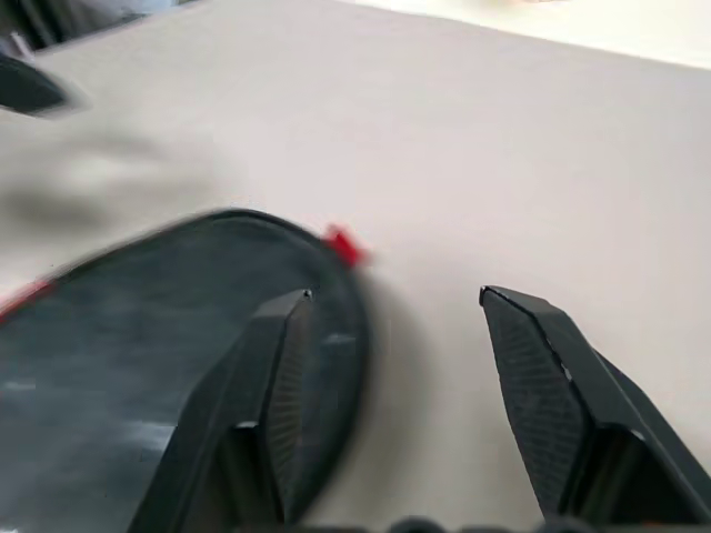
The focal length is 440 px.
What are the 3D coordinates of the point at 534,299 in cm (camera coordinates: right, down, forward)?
(3.8, 0.7, 8.9)

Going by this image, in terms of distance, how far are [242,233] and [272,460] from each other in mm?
172

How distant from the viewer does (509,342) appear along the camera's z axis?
88 mm

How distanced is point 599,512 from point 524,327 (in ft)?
0.100

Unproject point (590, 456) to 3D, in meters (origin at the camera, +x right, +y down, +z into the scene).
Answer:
(0.035, 0.028, 0.063)

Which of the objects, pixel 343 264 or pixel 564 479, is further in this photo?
pixel 343 264

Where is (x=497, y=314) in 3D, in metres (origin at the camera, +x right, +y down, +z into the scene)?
(0.032, 0.010, 0.095)

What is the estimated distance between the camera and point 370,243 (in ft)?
0.732

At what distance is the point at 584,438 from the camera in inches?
2.44

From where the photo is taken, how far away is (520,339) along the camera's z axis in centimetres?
8.2

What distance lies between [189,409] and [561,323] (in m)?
0.063

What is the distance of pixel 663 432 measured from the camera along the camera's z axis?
6.1 centimetres

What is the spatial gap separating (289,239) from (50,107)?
147 millimetres

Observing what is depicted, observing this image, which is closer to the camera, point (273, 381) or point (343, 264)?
point (273, 381)

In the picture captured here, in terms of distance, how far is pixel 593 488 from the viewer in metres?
0.065

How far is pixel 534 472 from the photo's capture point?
2.98 inches

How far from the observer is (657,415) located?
0.063 meters

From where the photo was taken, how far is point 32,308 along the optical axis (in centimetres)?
21.0
